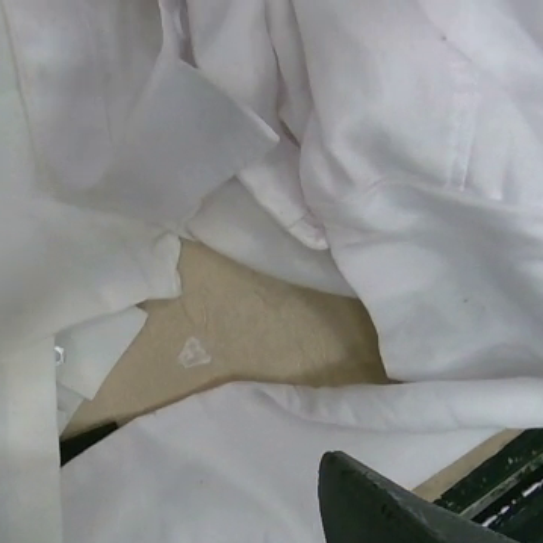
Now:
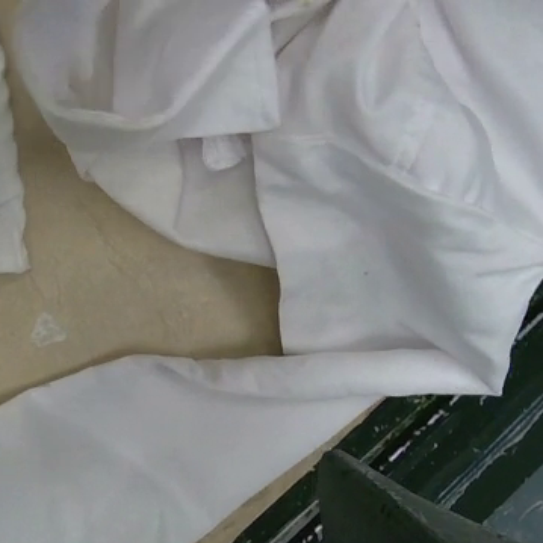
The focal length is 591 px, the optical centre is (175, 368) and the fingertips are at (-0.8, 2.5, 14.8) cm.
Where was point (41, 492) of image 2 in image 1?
[155, 508]
